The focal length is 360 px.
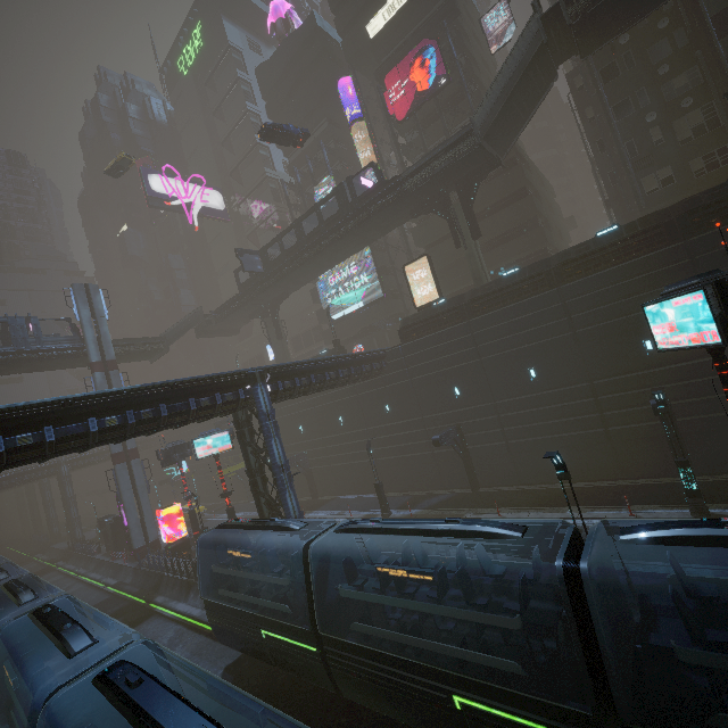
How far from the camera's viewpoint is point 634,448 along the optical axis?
20.9m

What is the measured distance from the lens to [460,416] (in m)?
27.0

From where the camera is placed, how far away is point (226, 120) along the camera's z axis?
64.9 metres

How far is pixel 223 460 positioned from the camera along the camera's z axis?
161 feet

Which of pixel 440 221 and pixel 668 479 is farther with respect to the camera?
pixel 440 221

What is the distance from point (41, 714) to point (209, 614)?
9752 mm

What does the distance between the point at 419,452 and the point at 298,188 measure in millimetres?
36849

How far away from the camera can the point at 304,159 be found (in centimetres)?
4922

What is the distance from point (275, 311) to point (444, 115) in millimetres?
27276

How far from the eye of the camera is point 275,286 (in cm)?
4053

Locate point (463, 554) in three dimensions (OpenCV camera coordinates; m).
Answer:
(2.89, 5.52, 10.55)

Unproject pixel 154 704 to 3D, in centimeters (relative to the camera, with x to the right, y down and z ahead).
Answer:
(-342, 555, 593)

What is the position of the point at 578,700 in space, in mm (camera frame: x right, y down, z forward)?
(4717, 7395, 8008)

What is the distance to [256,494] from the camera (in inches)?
850

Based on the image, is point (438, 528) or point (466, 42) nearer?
point (438, 528)

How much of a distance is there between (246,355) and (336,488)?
132 ft

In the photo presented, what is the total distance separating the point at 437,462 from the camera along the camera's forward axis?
1139 inches

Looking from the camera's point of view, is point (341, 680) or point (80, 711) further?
point (341, 680)

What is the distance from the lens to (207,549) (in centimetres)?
1758

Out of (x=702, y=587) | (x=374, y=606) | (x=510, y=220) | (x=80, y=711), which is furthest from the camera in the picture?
(x=510, y=220)

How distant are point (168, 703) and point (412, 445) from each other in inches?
990

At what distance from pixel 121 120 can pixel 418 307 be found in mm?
89550

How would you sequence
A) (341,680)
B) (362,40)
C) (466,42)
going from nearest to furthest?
(341,680) < (466,42) < (362,40)
